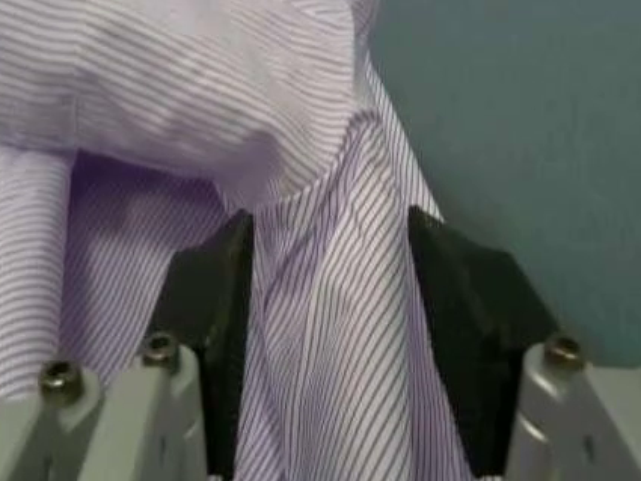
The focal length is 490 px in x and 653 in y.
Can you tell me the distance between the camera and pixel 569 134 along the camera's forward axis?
377 mm

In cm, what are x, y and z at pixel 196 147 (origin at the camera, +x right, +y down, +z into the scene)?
(-4.0, -2.2, 15.4)

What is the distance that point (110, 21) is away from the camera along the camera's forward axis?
0.471ft

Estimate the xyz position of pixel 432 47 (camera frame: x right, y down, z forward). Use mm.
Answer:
(91, -119, 413)

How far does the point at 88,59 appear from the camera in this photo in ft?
0.470

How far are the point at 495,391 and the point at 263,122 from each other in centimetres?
9.0

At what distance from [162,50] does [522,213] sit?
0.346 metres

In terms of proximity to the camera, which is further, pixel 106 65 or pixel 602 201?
pixel 602 201

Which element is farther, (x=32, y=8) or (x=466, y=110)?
(x=466, y=110)

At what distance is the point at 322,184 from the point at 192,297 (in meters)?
0.059

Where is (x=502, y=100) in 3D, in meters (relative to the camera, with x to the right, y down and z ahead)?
(0.142, -0.082, 0.395)

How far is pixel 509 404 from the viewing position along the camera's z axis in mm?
97

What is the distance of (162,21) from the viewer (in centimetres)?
14.8

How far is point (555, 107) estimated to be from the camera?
14.82 inches

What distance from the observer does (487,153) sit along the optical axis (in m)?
0.416

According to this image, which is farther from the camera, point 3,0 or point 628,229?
point 628,229

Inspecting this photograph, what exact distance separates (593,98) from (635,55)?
32 millimetres

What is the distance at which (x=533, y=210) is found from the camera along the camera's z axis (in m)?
0.411

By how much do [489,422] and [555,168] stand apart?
0.334 metres

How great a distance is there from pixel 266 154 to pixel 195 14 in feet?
0.135

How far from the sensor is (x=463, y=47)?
0.398 metres
